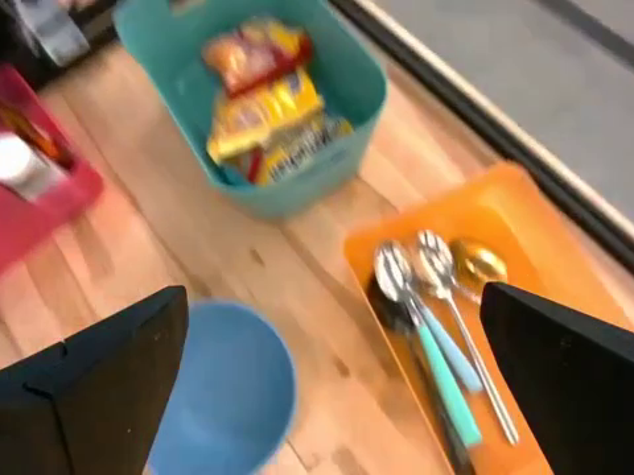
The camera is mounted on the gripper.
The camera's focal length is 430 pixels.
- From the camera, how far is point x=431, y=366 in millimeters? Just the number.
= 399
- Judging from the image, how far is point x=83, y=284 from point x=255, y=280 in millimeters? Just the number.
= 193
- Say the depth of point x=255, y=280. (Unit: millimeters) Just the number.
= 455
- Point x=1, y=305 is how far from the camera in millimeters? Just the number.
= 464
- What depth does the camera see point x=83, y=284 at in millimeters? Just the number.
= 466
- Guess how far point x=159, y=401 is from the lens. (Unit: millimeters) Just the number.
= 89
